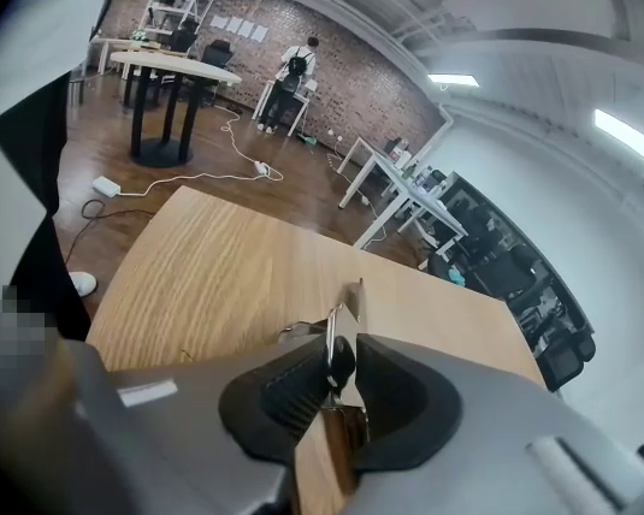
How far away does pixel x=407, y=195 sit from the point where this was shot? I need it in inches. Approximately 45.1 in
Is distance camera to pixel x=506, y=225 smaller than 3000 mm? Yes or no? Yes
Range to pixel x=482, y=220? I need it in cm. Approximately 202.5 cm
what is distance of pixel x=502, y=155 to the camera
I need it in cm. Approximately 168.5 cm
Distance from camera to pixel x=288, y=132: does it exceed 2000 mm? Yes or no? Yes
